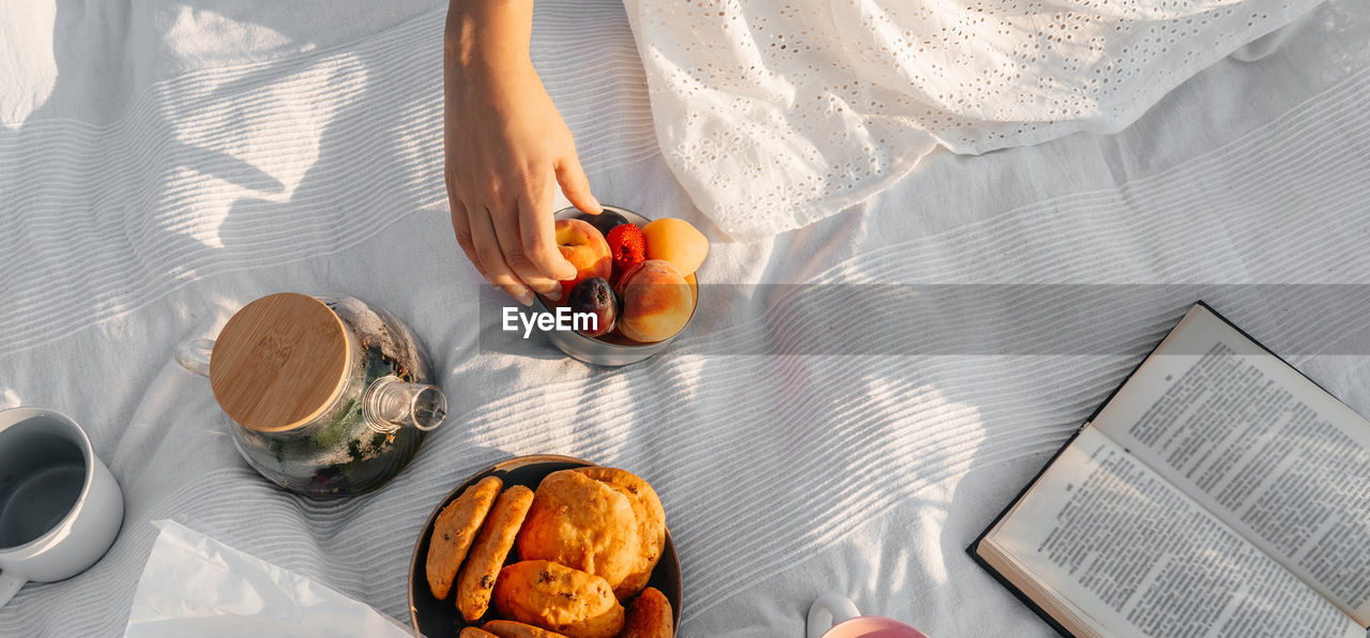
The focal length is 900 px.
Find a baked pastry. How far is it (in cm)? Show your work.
Location: (490, 552)
Endpoints: (463, 617), (521, 485)
Span in the image = sqrt((521 - 463)**2 + (617 - 485)**2) = 144 px
Actual span ~ 8.4 cm
Distance from the camera = focal length * actual span / span in the image = 900 * 8.4 / 144 = 52.5 cm
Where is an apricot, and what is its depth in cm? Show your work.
Location: (654, 302)
Endpoints: (644, 342), (664, 260)
Span in the image = sqrt((664 - 644)**2 + (342 - 260)**2) = 84 px
Actual span ~ 5.8 cm
Distance from the camera = focal length * actual span / span in the image = 900 * 5.8 / 84 = 62.1 cm
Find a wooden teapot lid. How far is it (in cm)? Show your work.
Location: (278, 362)
Endpoints: (224, 411), (333, 313)
Span in the image = sqrt((333 - 224)**2 + (411 - 313)**2) = 147 px
Actual span ~ 8.4 cm
Distance from the camera = focal length * actual span / span in the image = 900 * 8.4 / 147 = 51.4 cm
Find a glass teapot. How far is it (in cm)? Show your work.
Location: (319, 392)
Endpoints: (185, 343), (426, 433)
Span in the image = sqrt((426 - 185)**2 + (433 - 343)**2) = 257 px
Actual span ~ 15.5 cm
Distance from the camera = focal length * actual span / span in the image = 900 * 15.5 / 257 = 54.3 cm
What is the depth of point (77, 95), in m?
0.778
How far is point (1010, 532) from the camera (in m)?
0.668
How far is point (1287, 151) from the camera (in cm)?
81.7
